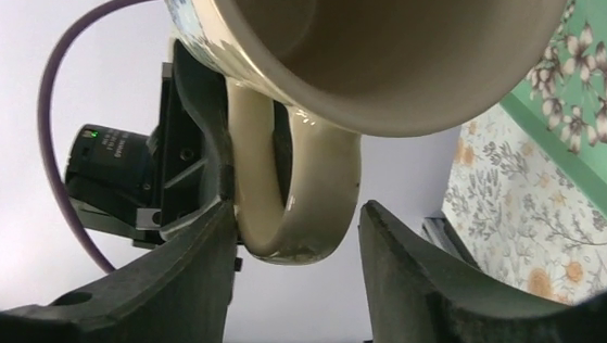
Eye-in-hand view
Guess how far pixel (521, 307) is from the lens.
6.4 cm.
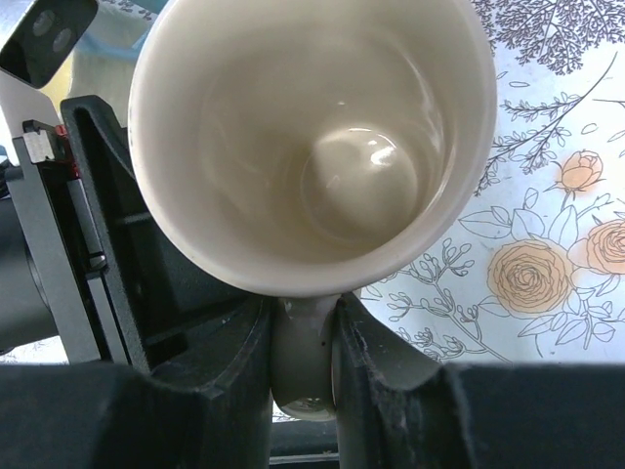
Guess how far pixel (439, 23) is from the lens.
10.7 cm.
